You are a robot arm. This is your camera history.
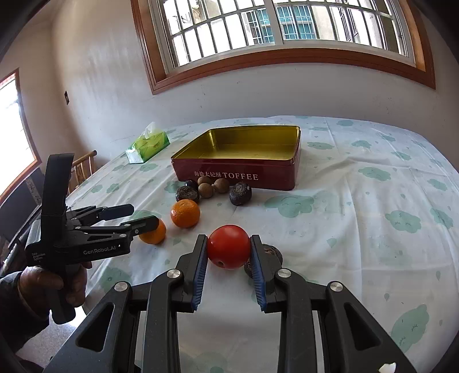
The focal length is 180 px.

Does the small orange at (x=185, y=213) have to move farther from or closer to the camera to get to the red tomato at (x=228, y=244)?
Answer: Closer
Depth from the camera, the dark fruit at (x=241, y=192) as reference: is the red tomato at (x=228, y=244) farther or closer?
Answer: Closer
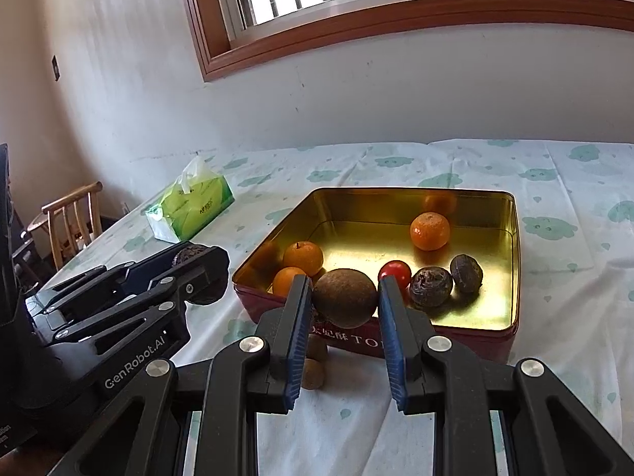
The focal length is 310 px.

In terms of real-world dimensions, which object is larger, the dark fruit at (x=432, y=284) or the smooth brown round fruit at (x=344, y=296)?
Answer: The dark fruit
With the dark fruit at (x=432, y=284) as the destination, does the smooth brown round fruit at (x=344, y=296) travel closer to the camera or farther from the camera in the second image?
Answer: Farther
